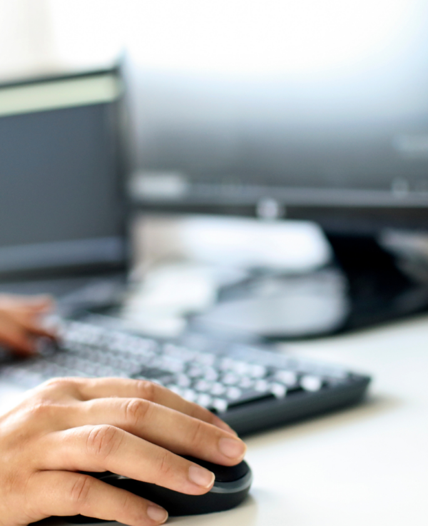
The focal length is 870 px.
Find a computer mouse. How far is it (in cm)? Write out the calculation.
Position in the image: (181, 501)
Endpoints: (67, 518), (249, 485)
Size in the image = √((249 − 67)² + (518 − 485)²) = 185 px
Physical size ≈ 8.6 cm
Depth = focal length × physical size ÷ size in the image = 870 × 8.6 ÷ 185 = 40.4 cm
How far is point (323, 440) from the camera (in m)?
0.463
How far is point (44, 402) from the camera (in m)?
0.441
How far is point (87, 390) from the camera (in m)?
0.460
